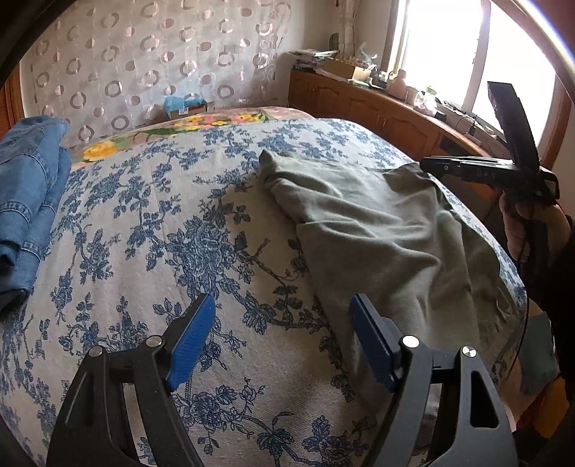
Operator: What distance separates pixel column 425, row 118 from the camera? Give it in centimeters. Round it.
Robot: Approximately 98 cm
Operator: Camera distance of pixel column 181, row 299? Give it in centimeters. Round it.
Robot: Approximately 14 cm
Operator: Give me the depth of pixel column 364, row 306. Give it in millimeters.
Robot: Approximately 97 mm
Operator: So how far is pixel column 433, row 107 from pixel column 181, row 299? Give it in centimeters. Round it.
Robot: Approximately 174 cm
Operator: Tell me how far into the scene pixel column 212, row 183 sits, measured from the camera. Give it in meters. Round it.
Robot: Approximately 0.22 m
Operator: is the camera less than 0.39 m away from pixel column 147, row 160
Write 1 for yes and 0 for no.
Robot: 1
